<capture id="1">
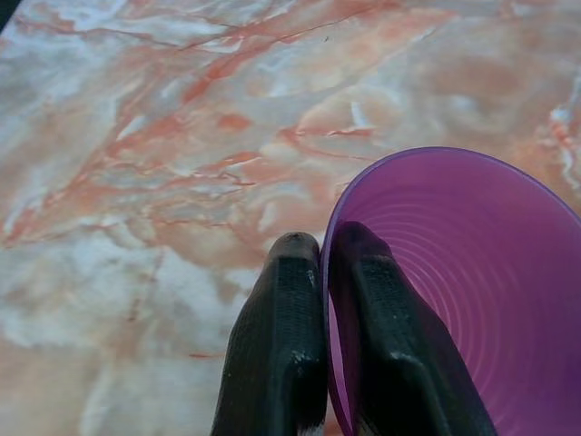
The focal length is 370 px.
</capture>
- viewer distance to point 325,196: 22.4 cm
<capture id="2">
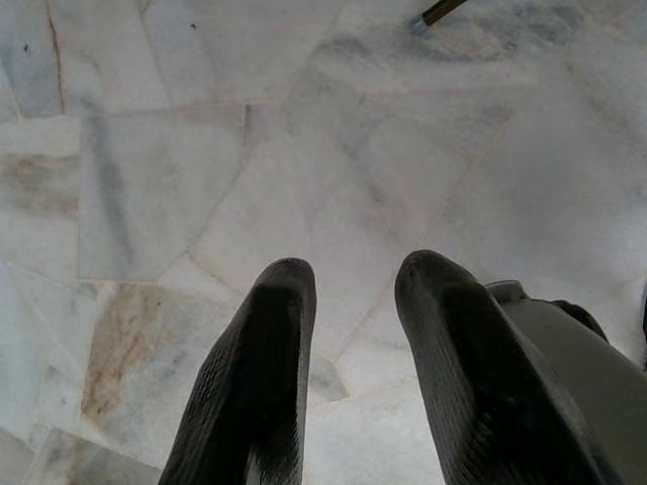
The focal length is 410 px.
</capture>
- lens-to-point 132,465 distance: 77.1 cm
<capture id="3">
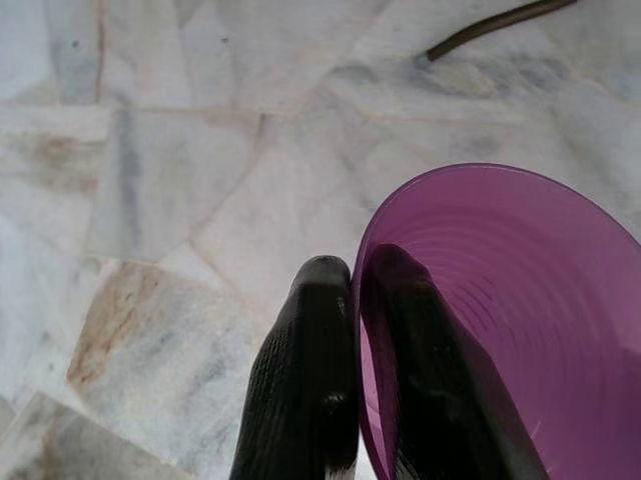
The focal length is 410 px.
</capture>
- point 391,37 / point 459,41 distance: 16.2 cm
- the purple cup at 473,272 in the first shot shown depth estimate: 12.3 cm
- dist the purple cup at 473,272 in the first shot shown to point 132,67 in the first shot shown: 33.4 cm
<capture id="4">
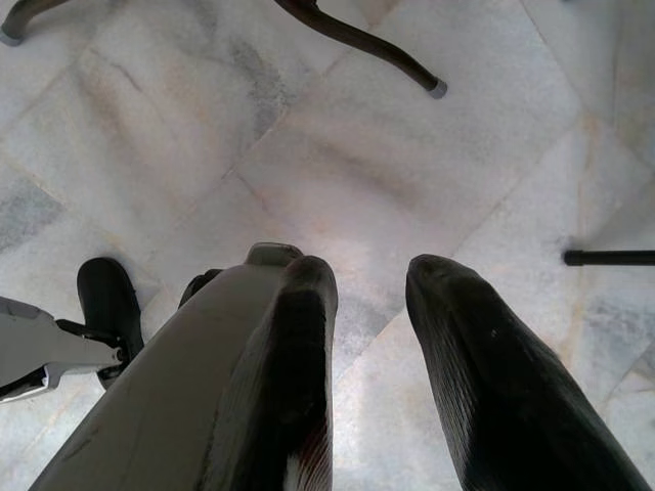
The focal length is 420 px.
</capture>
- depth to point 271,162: 62.0 cm
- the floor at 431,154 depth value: 63.4 cm
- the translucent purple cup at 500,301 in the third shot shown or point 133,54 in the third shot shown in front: The translucent purple cup at 500,301 in the third shot shown
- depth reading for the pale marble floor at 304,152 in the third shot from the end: 69.6 cm
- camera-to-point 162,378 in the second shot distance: 75.5 cm
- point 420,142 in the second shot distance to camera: 64.7 cm
